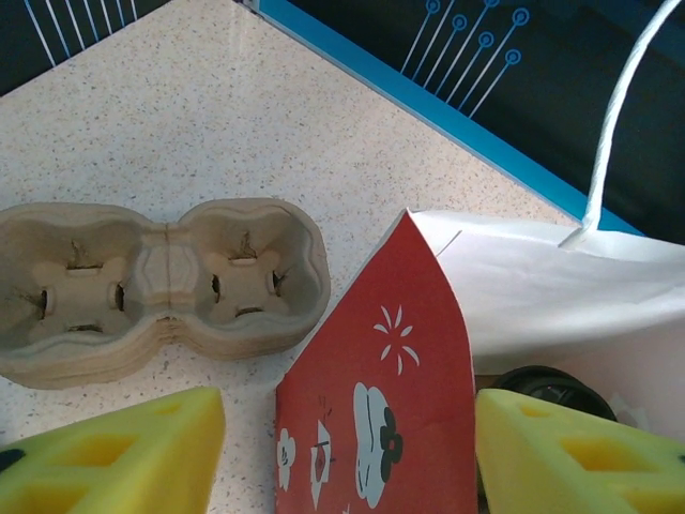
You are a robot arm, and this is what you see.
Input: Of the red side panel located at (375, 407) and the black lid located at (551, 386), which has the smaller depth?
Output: the red side panel
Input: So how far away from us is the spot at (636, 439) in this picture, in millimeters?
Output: 67 millimeters
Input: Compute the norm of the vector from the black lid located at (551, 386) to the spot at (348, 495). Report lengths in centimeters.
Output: 15.4 centimeters
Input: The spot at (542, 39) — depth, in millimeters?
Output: 447 millimeters
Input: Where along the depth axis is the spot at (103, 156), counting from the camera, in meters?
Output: 0.387 meters
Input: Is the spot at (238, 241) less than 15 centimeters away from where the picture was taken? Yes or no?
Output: no
